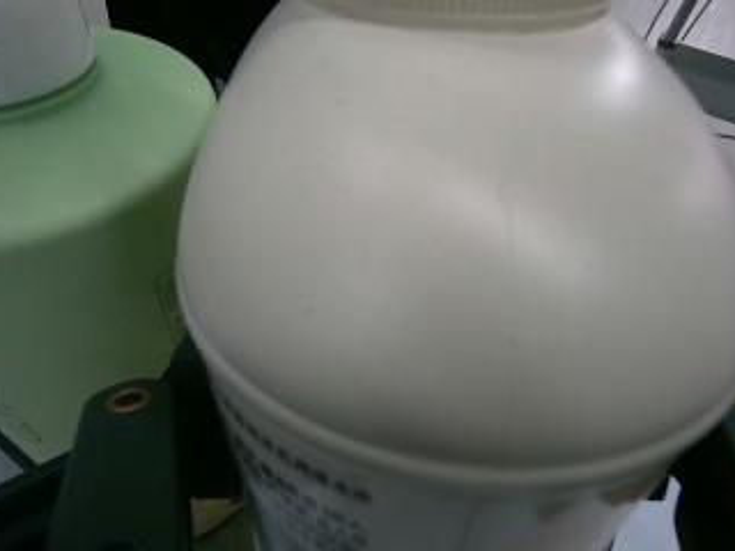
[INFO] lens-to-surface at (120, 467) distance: 2.4 in
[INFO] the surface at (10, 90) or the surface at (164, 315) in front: the surface at (10, 90)
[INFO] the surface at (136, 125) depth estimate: 3.7 in
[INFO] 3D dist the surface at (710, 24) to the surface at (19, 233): 112.1 in
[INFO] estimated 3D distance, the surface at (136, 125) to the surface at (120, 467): 2.5 in
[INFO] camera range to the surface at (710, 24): 86.2 in
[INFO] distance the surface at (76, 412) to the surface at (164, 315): 1.2 in
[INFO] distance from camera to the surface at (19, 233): 3.1 in
